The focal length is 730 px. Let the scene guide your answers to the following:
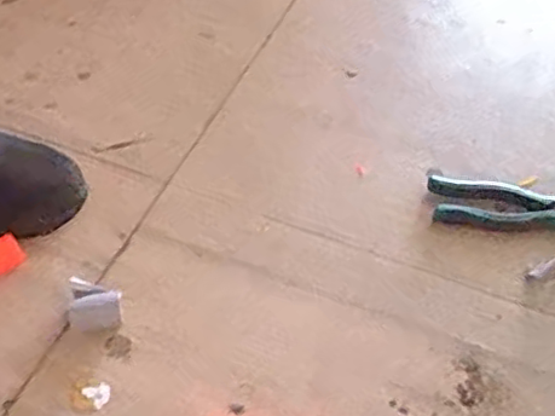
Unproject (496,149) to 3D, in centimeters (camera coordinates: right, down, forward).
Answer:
(24.6, -6.6, 81.2)

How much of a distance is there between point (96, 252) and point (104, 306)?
7.1 centimetres

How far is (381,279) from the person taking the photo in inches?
26.15

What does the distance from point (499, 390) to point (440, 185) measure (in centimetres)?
22.2

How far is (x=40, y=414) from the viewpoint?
0.550 m

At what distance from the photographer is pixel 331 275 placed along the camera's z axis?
66.6cm

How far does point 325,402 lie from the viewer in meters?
0.576

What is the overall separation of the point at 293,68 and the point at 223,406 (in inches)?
18.28

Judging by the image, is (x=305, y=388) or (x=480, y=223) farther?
(x=480, y=223)

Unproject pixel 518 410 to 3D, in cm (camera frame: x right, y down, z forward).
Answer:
(19.5, 16.4, 57.9)

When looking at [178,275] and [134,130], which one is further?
[134,130]

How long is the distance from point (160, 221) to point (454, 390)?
0.993 ft

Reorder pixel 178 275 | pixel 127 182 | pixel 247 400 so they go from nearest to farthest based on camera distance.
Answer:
pixel 247 400 < pixel 178 275 < pixel 127 182

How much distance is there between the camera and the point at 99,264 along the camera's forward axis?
0.647 meters

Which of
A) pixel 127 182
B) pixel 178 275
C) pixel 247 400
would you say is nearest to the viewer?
pixel 247 400

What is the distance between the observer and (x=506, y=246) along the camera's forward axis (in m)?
0.688

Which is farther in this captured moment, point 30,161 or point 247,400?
point 30,161

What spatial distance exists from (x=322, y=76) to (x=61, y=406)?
509 millimetres

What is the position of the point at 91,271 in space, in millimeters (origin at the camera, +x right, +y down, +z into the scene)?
(-164, 56, 640)

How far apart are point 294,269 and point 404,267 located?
103 millimetres

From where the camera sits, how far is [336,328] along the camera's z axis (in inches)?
24.63

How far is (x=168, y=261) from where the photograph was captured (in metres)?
0.653

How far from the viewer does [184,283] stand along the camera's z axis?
641 mm
